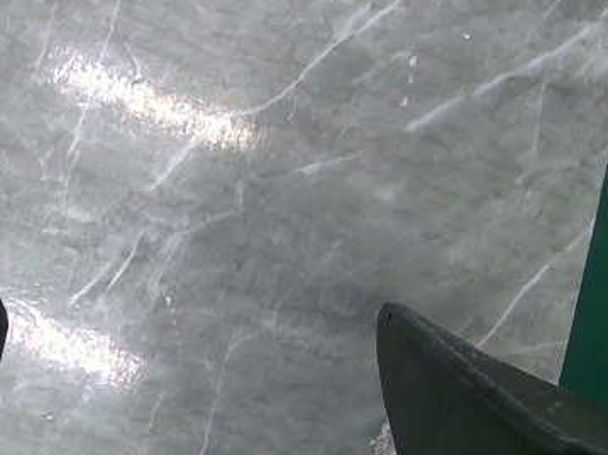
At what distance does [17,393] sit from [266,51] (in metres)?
0.169

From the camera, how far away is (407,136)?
26.7 centimetres

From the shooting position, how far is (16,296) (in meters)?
0.251

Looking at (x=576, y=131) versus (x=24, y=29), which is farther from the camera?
(x=576, y=131)

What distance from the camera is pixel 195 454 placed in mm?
266

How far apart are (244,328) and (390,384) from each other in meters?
0.130

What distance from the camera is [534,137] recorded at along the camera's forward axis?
0.897 feet

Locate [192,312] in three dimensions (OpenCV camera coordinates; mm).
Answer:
(-45, 34, 261)

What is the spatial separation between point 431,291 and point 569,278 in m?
0.056

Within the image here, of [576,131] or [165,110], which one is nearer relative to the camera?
[165,110]

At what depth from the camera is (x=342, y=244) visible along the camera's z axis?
26.7 cm

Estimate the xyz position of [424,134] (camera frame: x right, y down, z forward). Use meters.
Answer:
(0.046, -0.036, 0.268)

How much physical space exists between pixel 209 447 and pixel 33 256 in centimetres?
10.5

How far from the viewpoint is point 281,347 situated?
0.267 meters

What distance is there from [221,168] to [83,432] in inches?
4.75

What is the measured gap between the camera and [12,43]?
24.4cm

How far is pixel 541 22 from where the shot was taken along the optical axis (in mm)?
270

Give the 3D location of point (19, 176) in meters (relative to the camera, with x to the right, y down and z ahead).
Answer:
(-0.111, -0.020, 0.248)

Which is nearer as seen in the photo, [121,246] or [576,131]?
[121,246]

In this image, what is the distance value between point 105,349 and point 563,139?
19.9cm

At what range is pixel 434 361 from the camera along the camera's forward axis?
0.113m
